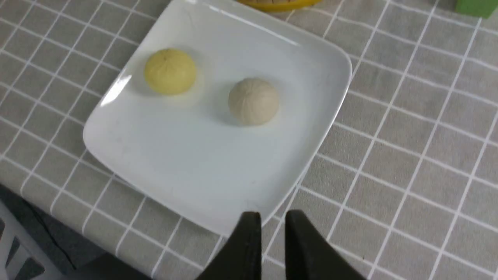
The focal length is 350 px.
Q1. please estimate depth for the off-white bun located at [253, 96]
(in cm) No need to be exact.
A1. 35 centimeters

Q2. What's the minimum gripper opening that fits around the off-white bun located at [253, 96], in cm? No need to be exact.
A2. 5 centimeters

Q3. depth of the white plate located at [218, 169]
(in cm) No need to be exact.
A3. 38 centimeters

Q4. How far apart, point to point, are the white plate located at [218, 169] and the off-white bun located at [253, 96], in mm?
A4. 89 millimeters

